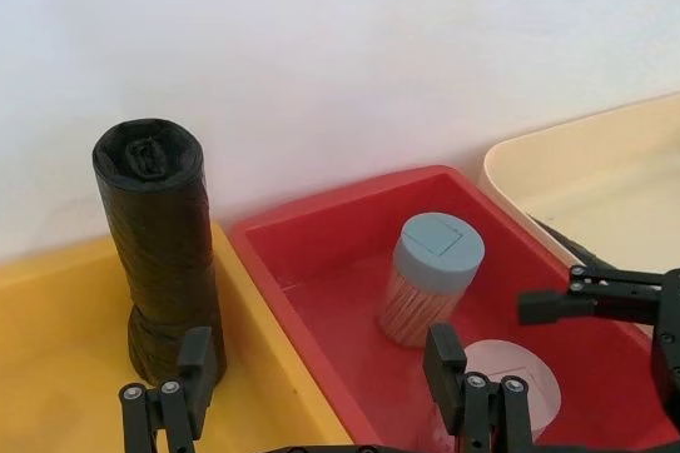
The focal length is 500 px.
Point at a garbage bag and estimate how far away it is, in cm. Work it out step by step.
Position in the image: (157, 239)
Edge pixels: (119, 255), (211, 245)
Span in the image = sqrt((211 - 119)^2 + (255 - 245)^2) = 93 px
True span ≈ 3.9 cm
Depth = focal length * true span / span in the image = 500 * 3.9 / 93 = 21.0 cm
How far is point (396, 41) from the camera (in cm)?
28.8
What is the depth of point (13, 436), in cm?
27.5
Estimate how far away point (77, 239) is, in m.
0.280
